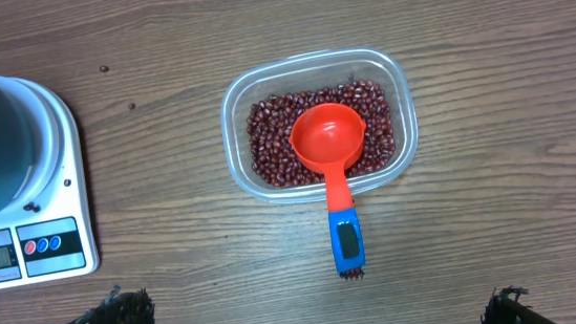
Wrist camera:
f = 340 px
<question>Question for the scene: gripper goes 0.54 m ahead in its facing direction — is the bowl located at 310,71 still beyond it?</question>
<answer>no</answer>
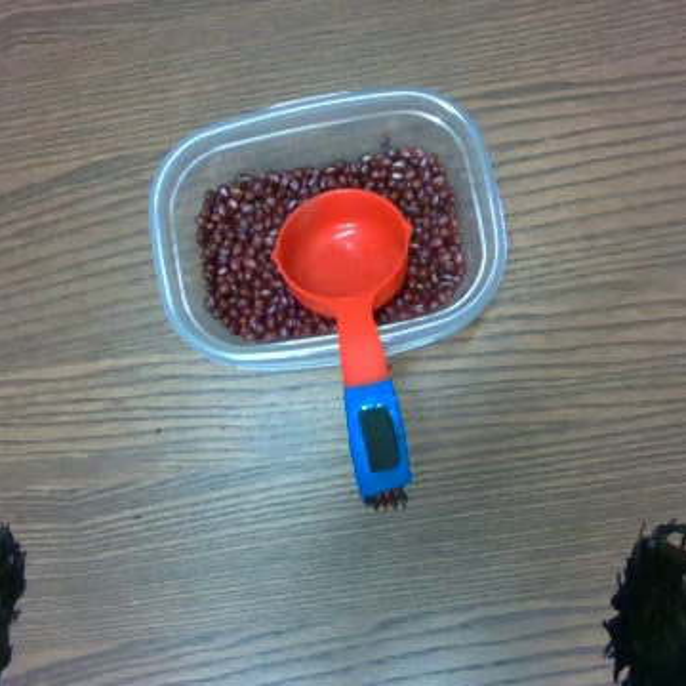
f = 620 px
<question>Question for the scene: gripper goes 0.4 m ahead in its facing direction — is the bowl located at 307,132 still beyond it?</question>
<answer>no</answer>
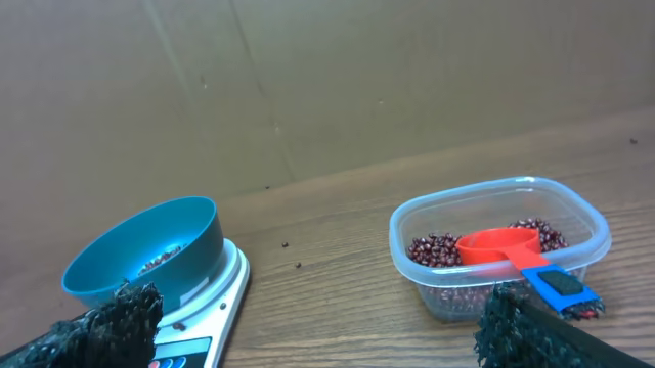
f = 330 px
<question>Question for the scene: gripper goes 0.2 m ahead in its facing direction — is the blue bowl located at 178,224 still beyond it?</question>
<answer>yes</answer>
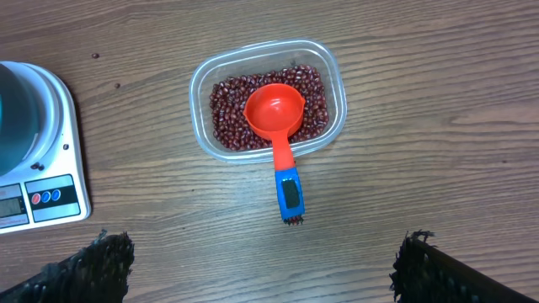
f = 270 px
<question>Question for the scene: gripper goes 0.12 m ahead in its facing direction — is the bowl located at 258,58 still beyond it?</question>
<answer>yes</answer>
